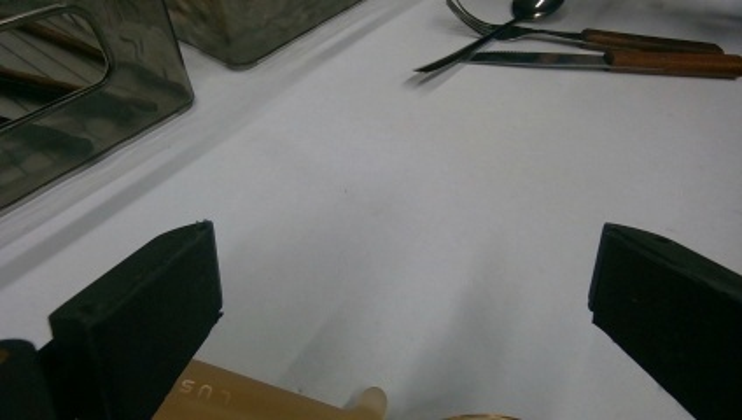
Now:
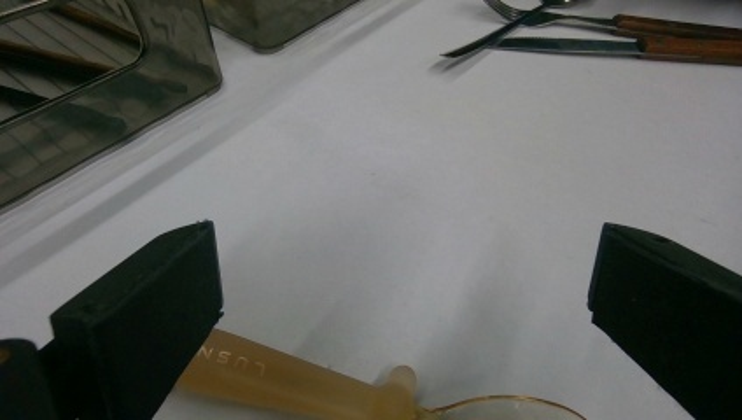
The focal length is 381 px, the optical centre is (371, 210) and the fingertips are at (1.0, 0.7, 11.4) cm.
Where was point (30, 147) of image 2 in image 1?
out of view
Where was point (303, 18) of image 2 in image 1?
[278, 34]
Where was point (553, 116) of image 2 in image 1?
[526, 129]
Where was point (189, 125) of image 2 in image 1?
[160, 143]
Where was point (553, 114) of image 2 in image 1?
[526, 127]
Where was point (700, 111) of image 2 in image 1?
[667, 121]
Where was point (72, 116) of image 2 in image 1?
[36, 137]
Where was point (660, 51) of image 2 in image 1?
[627, 64]
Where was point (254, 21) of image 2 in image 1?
[226, 38]
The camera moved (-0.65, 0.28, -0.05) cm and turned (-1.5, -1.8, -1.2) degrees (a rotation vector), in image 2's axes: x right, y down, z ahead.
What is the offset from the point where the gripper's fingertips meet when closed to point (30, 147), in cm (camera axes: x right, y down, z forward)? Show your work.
Match in image 1: out of view, so can't triangulate
Estimated depth ≈ 14.3 cm
Right of the camera = (x − centre x) × depth ÷ focal length = (30 − 371) × 14.3 ÷ 381 = -12.8 cm
Down from the camera = (y − centre y) × depth ÷ focal length = (147 − 210) × 14.3 ÷ 381 = -2.4 cm
Offset = (right, down, depth) − fingertips = (-12.8, -2.4, 14.3) − (1.0, 0.7, 11.4) = (-13.8, -3.1, 2.9) cm
Is that point where the fingertips would close? no
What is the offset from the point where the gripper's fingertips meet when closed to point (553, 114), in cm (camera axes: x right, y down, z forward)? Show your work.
Match in image 1: (526, 127)
Lens distortion: small, but the parallax is too slight for a reliable depth
Estimated depth ≈ 21.0 cm
Right of the camera = (x − centre x) × depth ÷ focal length = (553 − 371) × 21.0 ÷ 381 = 10.0 cm
Down from the camera = (y − centre y) × depth ÷ focal length = (114 − 210) × 21.0 ÷ 381 = -5.3 cm
Offset = (right, down, depth) − fingertips = (10.0, -5.3, 21.0) − (1.0, 0.7, 11.4) = (9.0, -6.0, 9.6) cm
Is that point where the fingertips would close? no
